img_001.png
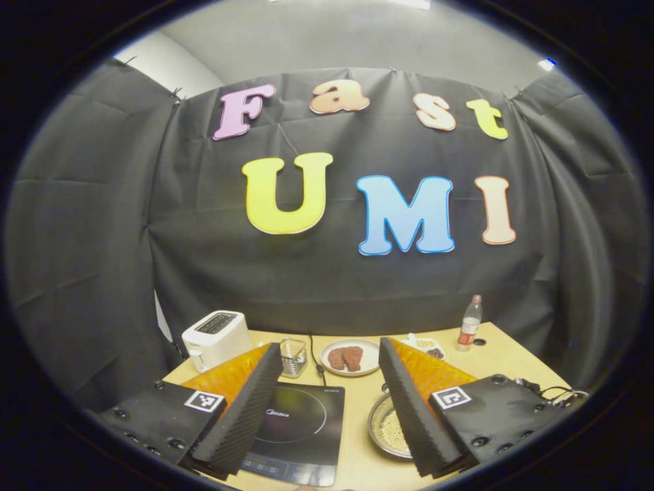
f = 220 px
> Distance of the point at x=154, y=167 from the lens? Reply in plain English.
78.7 centimetres, roughly.
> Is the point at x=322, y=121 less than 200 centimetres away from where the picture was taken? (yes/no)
yes
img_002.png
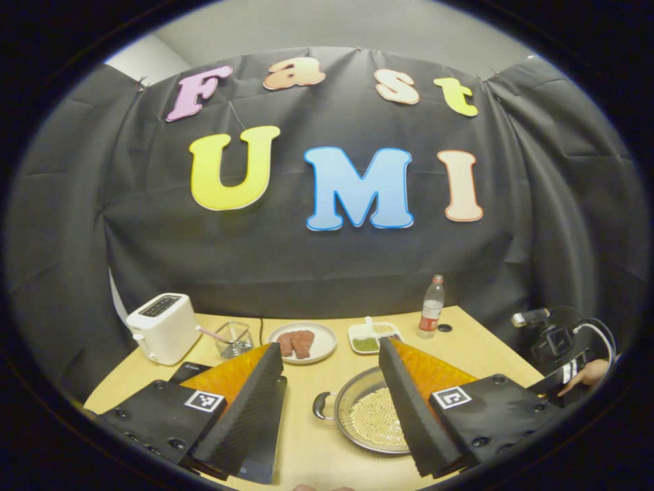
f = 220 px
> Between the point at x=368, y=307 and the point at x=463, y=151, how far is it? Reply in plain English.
Around 85.5 centimetres, point to point.
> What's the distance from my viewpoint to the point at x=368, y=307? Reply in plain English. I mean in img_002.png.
That's 79.5 centimetres.
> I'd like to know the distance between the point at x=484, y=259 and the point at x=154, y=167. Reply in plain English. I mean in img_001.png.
Roughly 164.1 centimetres in a straight line.
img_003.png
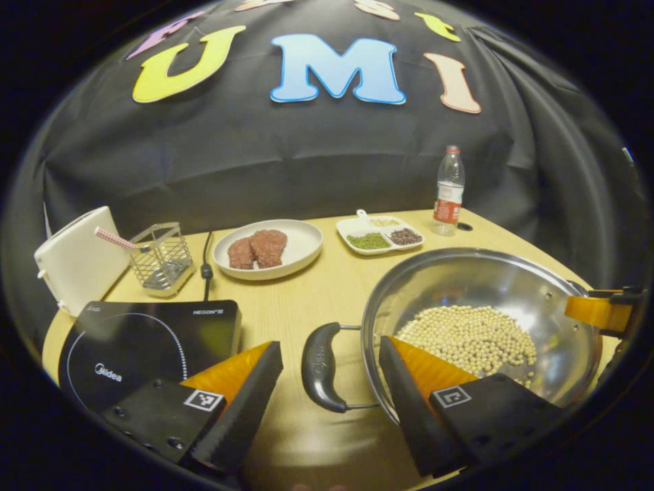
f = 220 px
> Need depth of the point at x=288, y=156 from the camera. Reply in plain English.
About 50.6 centimetres from the camera.
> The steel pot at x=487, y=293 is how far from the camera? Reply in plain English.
Approximately 22.4 centimetres.
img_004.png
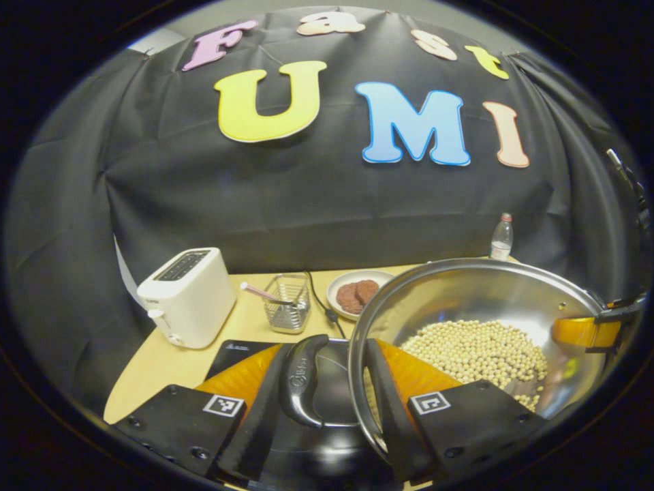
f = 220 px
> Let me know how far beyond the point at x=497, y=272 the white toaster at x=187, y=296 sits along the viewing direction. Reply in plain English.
15.1 centimetres.
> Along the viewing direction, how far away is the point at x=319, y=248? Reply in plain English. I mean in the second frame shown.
75.6 centimetres from the camera.
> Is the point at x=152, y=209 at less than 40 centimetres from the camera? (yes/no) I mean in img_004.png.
no
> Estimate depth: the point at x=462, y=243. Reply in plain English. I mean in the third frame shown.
The depth is 42.8 centimetres.
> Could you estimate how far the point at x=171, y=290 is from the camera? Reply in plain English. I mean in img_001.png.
It's about 87.9 centimetres away.
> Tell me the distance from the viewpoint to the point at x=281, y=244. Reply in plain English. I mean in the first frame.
Roughly 81.9 centimetres.
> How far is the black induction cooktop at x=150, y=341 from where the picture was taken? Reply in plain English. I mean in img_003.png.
About 14.8 centimetres.
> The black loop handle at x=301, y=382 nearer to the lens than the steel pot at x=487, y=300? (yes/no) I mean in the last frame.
yes
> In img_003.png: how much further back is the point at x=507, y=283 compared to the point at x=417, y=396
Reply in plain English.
The gap is 14.1 centimetres.
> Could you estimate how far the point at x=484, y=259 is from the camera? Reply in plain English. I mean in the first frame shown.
73.4 centimetres, roughly.
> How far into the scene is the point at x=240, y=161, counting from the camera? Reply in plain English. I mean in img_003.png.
About 48.6 centimetres from the camera.
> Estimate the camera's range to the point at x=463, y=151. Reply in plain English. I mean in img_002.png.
Looks like 71.8 centimetres.
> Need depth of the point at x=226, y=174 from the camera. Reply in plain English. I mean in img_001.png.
83.4 centimetres.
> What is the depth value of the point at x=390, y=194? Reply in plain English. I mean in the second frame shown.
Estimated at 73.8 centimetres.
